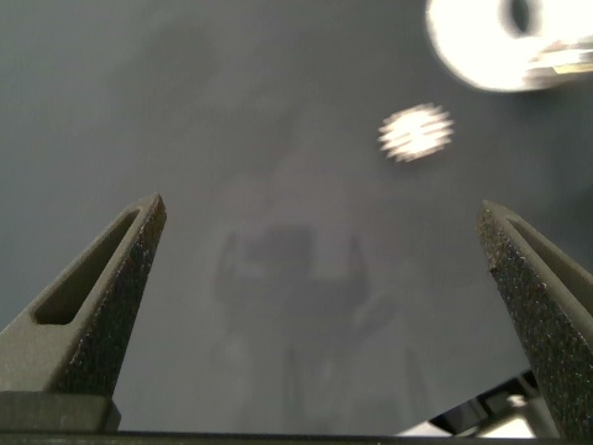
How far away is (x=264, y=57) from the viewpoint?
0.356m

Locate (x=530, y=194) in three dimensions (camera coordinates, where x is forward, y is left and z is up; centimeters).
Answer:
(37.3, -21.6, 2.6)

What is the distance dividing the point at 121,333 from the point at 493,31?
0.401m

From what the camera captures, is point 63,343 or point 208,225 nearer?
point 63,343

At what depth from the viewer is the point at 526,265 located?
98 millimetres

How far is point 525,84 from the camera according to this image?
365mm

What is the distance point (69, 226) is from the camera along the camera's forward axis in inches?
13.67

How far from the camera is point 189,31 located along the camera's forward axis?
35.0 cm

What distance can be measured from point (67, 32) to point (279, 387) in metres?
0.368

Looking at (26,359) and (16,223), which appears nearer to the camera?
(26,359)

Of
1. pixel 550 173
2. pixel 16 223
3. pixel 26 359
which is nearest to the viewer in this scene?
pixel 26 359

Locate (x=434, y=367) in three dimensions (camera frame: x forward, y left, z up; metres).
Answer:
(0.372, -0.127, -0.134)

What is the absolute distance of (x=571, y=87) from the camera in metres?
0.373

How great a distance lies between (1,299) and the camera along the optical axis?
1.129 feet

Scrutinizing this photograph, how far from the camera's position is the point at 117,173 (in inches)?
13.76

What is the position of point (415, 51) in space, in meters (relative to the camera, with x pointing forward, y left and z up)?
(0.364, -0.108, 0.155)

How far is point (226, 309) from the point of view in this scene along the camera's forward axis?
1.179 ft

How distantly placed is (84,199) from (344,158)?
233 millimetres

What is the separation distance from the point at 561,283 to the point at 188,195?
1.012 ft

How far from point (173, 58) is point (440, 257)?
29.9cm

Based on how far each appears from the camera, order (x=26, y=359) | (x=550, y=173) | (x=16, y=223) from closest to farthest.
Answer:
(x=26, y=359), (x=16, y=223), (x=550, y=173)

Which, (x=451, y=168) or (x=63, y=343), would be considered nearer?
(x=63, y=343)

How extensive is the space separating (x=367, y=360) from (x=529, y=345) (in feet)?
0.939
